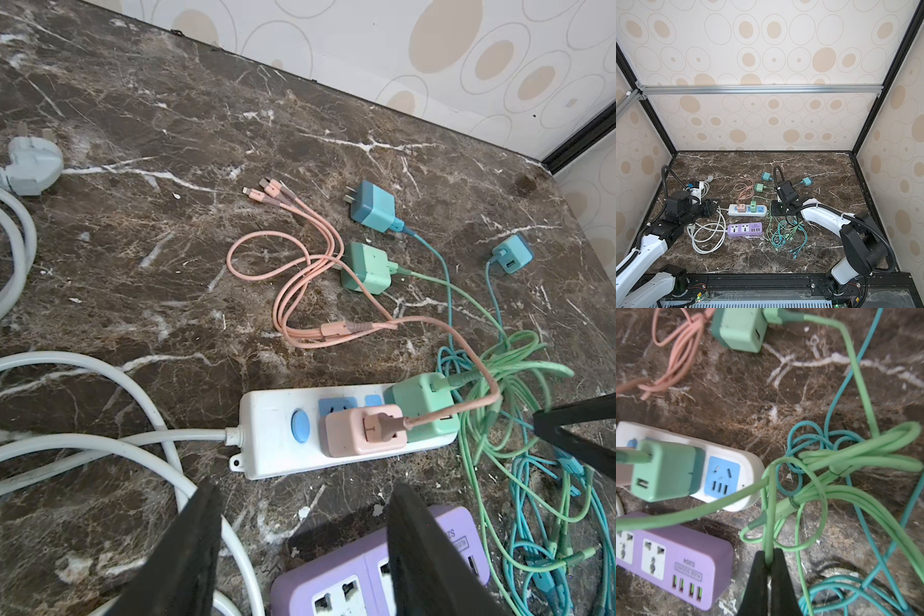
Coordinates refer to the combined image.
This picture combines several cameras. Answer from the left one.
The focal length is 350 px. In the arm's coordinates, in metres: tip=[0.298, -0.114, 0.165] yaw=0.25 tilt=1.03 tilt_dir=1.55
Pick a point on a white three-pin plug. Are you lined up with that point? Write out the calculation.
White three-pin plug: at (35, 166)
Where the gripper would land if lowered vertically: (198, 513)
Error right in the image ~ -0.144 m
Error up in the image ~ 0.202 m
Image right, in the arm's axes = (cos(yaw), sin(yaw)) = (cos(0.25), sin(0.25)) = (0.969, 0.247)
Image up, in the arm's axes = (-sin(yaw), cos(yaw)) = (-0.247, 0.969)
Move = error right * image right + error up * image up = -0.144 * (0.969, 0.247) + 0.202 * (-0.247, 0.969) = (-0.189, 0.160) m
Goal = tip + move = (0.298, -0.114) + (-0.189, 0.160) = (0.109, 0.046) m
Length of the move = sqrt((-0.189)**2 + 0.160**2) = 0.248 m
Lined up (within 0.02 m)? 0.248 >= 0.02, so no
